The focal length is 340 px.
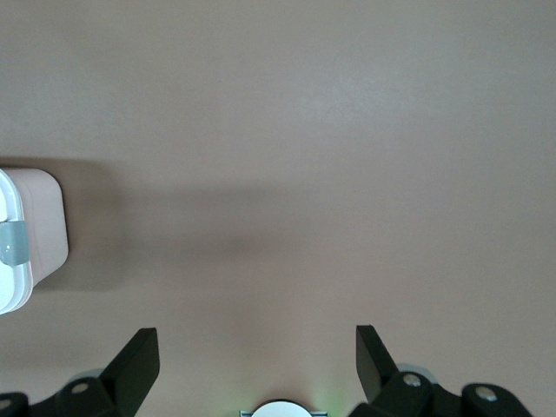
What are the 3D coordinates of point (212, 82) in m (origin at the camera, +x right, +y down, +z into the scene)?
(-0.116, -0.220, 0.576)

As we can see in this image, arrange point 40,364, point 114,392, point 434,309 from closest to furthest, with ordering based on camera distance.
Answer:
point 114,392
point 434,309
point 40,364

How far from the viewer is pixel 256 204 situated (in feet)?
2.038

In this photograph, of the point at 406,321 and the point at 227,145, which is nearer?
the point at 227,145

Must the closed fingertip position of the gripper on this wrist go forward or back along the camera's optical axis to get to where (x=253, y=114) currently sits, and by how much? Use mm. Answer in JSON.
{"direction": "forward", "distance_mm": 422}

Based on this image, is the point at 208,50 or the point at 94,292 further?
the point at 94,292

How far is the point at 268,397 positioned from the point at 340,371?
0.535 feet

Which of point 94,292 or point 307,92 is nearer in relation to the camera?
point 307,92

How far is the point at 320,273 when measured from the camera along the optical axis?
0.646m

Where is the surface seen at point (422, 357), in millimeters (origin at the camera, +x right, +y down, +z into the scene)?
(289, 300, 677)

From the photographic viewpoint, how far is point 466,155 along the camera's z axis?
58.8 cm

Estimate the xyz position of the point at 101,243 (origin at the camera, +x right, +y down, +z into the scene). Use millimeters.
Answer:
(-348, 66, 649)

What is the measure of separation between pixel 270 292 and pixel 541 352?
553 mm

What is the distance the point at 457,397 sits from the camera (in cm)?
10.3

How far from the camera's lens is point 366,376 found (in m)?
0.129

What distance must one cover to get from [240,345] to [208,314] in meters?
0.092

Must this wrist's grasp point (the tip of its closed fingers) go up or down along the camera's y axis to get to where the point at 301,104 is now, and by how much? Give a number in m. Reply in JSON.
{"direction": "up", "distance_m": 0.241}

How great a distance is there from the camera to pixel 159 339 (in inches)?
27.19

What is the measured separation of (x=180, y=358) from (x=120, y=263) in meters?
0.234

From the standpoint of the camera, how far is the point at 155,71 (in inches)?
22.69

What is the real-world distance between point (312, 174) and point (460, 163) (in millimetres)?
263

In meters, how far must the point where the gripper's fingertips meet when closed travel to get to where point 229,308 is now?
0.532

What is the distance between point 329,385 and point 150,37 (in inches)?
29.37

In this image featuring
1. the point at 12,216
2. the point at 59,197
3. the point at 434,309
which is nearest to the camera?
the point at 12,216

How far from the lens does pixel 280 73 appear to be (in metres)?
0.570

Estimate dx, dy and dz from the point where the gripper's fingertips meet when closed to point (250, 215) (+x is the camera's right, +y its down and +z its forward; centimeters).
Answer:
(-4.4, -4.9, 46.2)

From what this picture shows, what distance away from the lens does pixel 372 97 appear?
0.573 metres
